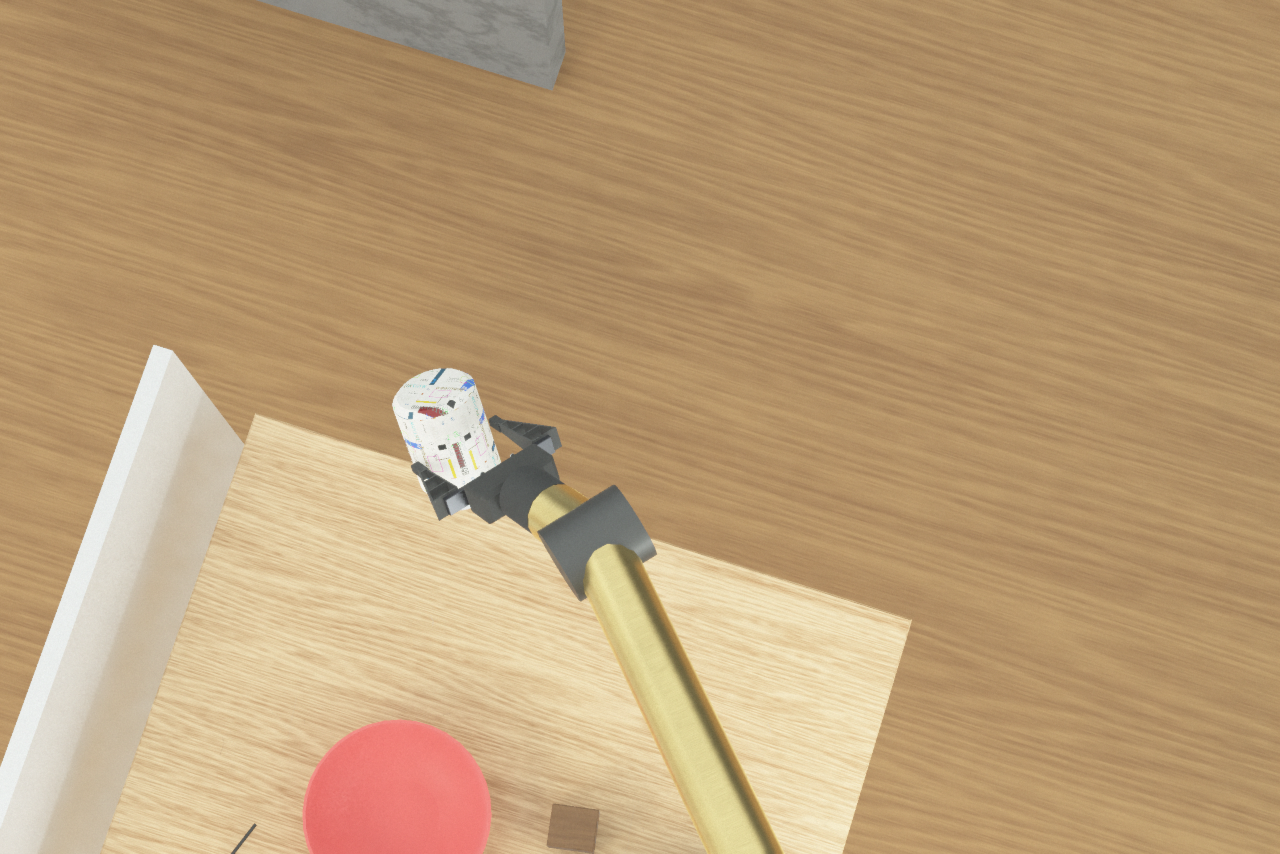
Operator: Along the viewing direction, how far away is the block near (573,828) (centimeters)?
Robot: 263
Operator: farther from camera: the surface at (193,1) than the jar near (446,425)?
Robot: Yes.
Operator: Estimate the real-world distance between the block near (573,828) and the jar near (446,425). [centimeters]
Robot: 44
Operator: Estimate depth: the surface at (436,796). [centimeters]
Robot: 268
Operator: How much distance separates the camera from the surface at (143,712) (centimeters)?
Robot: 300
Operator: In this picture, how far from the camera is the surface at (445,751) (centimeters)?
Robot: 267
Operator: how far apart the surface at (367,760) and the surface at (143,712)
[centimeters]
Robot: 43
